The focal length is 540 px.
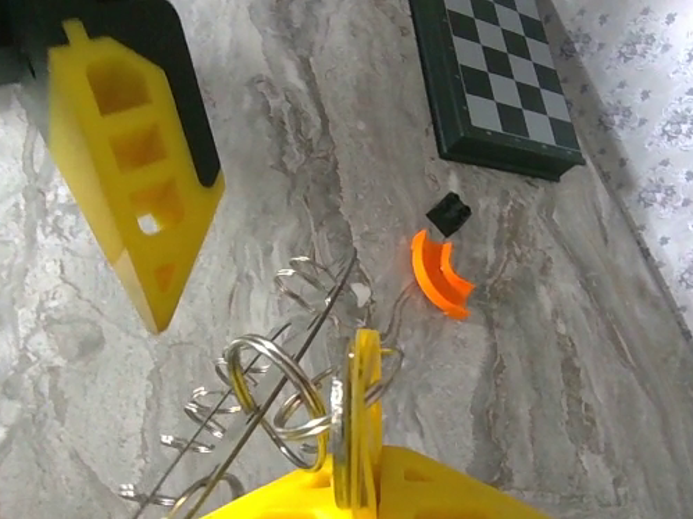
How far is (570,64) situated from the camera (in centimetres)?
74.5

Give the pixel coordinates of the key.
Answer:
(363, 400)

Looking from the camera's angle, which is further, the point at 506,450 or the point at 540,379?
the point at 540,379

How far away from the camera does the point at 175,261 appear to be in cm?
12.3

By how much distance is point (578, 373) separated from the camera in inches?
21.31

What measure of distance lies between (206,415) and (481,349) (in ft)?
0.845

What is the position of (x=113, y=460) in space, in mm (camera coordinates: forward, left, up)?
(336, 145, -125)

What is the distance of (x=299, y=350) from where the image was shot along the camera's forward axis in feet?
1.364

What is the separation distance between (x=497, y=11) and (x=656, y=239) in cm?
35.1

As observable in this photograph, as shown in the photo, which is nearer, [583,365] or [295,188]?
[295,188]

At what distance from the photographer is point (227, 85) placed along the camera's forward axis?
0.489 meters

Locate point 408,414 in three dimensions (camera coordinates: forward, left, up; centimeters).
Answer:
(43.8, -5.1, -12.7)

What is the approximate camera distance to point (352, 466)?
0.070 meters

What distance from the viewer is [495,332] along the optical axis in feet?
1.683

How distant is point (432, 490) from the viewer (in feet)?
0.245

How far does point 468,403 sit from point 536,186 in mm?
289

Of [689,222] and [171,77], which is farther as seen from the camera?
[689,222]

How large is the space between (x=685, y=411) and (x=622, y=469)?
13.9 centimetres
